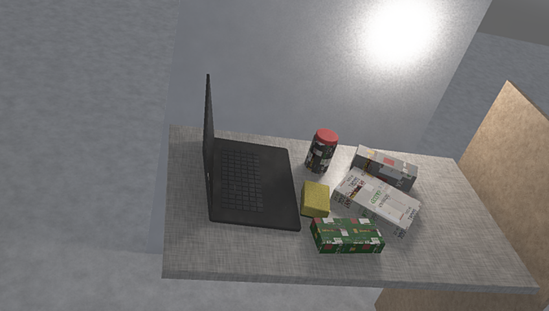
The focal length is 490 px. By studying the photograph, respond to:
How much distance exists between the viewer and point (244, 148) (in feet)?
4.925

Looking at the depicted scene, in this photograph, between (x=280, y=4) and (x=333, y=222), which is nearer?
(x=333, y=222)

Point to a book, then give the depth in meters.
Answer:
(377, 201), 1.415 meters

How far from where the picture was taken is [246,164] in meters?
1.438

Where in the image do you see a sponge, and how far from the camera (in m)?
[314,200], 1.342 m

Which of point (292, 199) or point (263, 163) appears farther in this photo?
point (263, 163)

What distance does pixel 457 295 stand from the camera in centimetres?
174.1

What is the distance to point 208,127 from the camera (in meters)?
1.231

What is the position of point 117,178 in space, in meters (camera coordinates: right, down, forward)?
(-0.822, 0.120, 2.568)

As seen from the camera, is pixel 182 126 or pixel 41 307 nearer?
pixel 182 126

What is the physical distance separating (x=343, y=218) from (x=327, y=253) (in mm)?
114

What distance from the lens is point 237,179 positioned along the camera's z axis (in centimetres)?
137.5

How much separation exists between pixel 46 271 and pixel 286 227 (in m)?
1.272

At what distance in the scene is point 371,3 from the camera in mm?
1635

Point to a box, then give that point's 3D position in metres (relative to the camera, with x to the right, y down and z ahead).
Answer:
(385, 168), at (0.345, 0.039, 1.525)

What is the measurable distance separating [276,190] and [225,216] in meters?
0.192

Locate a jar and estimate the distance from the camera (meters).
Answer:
[321, 151], 1.452 meters

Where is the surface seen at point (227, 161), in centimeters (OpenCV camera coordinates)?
(-13.7, 1.8, 142.8)

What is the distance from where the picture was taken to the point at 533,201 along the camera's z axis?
1.454 m

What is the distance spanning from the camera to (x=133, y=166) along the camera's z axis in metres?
2.670

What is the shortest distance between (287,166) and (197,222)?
370 millimetres
